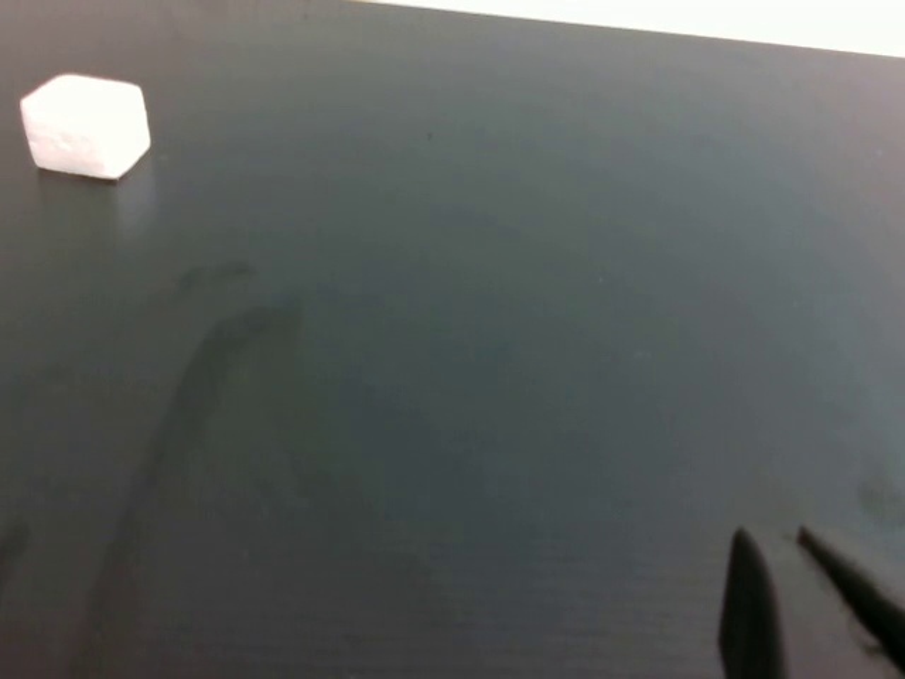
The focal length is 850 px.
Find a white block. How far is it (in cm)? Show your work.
Location: (86, 123)
Edges: (77, 173), (92, 78)
Size in the image = √((92 - 77)² + (173 - 78)²) = 96 px
Real size ≈ 3.2 cm
Distance = focal length · real size / size in the image = 850 · 3.2 / 96 = 28.3 cm
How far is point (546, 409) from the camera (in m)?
0.228
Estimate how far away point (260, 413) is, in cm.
21.5
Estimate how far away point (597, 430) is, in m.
0.225
